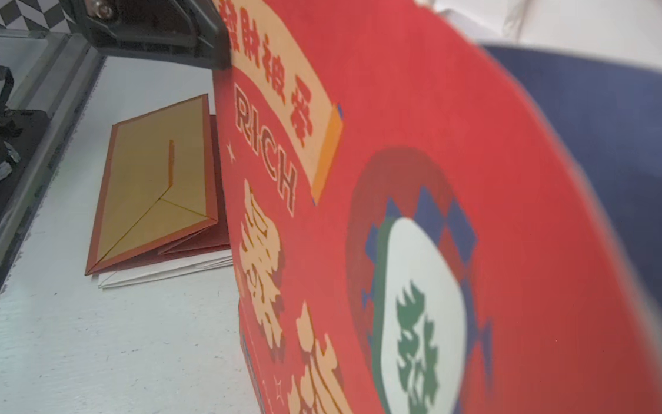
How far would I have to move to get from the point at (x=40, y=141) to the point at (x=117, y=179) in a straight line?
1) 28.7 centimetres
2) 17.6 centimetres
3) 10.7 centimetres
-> 3
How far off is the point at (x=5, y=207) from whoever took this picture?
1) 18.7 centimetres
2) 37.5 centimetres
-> 2
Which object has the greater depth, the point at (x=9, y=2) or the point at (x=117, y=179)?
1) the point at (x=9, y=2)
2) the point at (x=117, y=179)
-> 1
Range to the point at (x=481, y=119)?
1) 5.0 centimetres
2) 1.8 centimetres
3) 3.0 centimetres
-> 1
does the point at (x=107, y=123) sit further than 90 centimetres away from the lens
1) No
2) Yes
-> 1
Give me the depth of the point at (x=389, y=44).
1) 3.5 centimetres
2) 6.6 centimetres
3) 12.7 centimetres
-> 2
